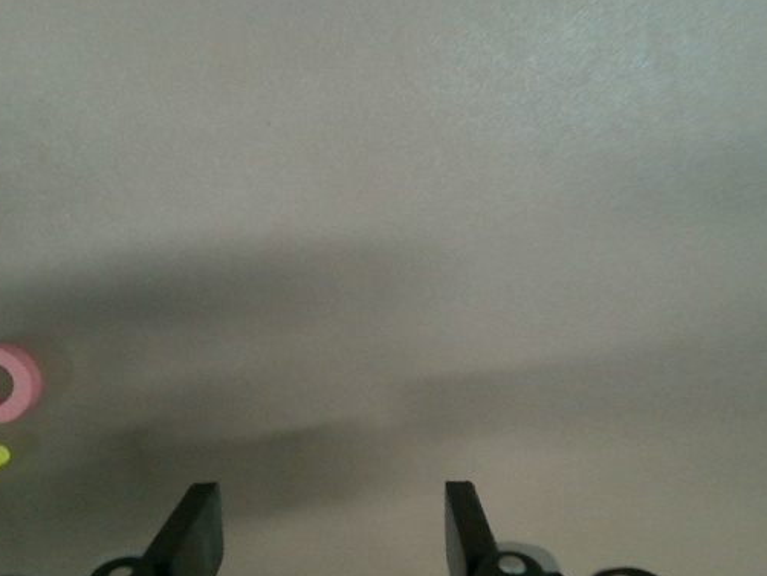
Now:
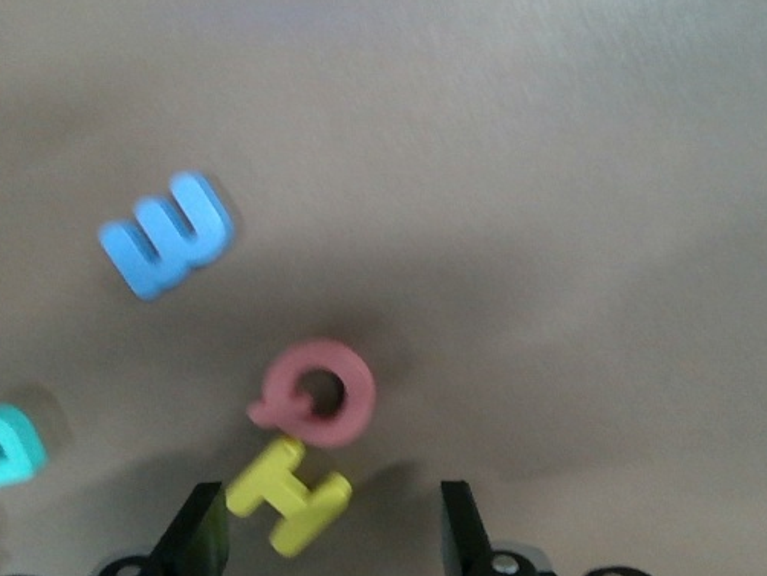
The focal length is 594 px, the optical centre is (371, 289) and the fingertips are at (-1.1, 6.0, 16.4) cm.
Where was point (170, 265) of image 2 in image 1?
out of view
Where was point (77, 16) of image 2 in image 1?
out of view
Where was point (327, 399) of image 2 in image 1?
[0, 388]
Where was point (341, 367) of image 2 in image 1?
[14, 368]
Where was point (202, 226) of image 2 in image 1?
out of view
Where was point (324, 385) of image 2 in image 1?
[0, 378]
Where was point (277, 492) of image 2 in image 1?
out of view
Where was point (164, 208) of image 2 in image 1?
out of view
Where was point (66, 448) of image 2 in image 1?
out of view
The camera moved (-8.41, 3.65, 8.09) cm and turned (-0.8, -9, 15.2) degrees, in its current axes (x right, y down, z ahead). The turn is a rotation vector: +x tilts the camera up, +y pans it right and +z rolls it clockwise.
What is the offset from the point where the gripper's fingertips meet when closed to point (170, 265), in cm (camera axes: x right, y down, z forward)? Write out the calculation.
In image 1: out of view, so can't triangulate
Depth ≈ 17.4 cm
Right of the camera = (x - centre x) · depth / focal length = (170 - 371) · 17.4 / 594 = -5.9 cm
Down from the camera = (y - centre y) · depth / focal length = (265 - 289) · 17.4 / 594 = -0.7 cm
Offset = (right, down, depth) - fingertips = (-5.9, -0.7, 17.4) - (-1.1, 6.0, 16.4) = (-4.8, -6.7, 1.0) cm
Would closing now pinch that exact spot? no
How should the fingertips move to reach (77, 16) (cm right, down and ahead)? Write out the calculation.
In image 1: out of view, so can't triangulate
Depth ≈ 17.0 cm
Right of the camera = (x - centre x) · depth / focal length = (77 - 371) · 17.0 / 594 = -8.4 cm
Down from the camera = (y - centre y) · depth / focal length = (16 - 289) · 17.0 / 594 = -7.8 cm
Offset = (right, down, depth) - fingertips = (-8.4, -7.8, 17.0) - (-1.1, 6.0, 16.4) = (-7.3, -13.8, 0.6) cm
Would closing now pinch that exact spot? no
